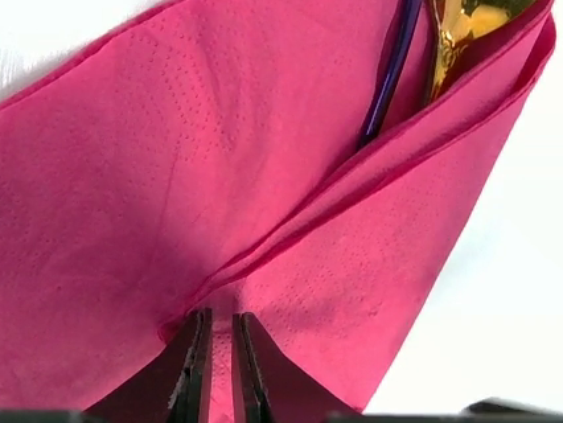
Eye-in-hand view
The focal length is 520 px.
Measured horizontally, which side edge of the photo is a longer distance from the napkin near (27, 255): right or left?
Right
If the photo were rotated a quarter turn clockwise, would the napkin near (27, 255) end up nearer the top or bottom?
Top
